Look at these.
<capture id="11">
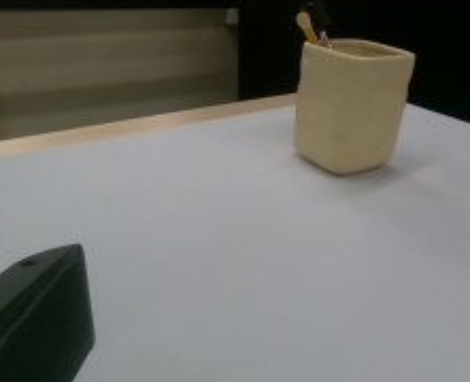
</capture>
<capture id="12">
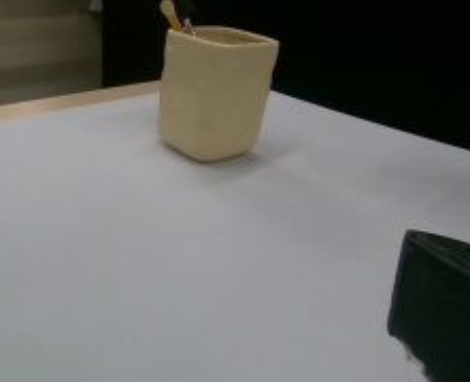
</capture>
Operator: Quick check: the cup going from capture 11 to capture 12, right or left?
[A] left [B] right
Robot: A
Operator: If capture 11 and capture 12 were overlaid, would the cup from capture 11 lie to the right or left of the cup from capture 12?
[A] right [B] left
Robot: A
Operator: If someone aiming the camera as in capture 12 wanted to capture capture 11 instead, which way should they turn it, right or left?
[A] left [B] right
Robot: A
